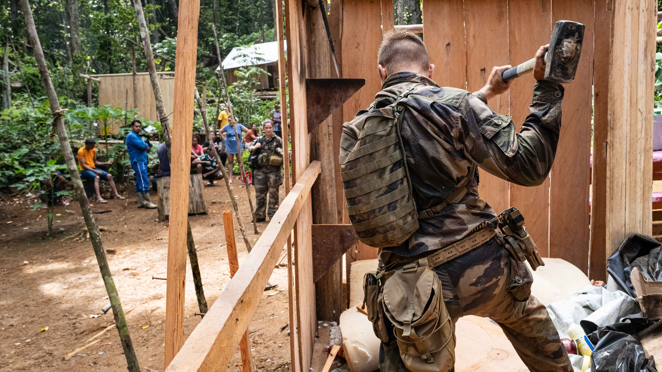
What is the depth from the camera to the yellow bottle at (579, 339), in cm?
290.2
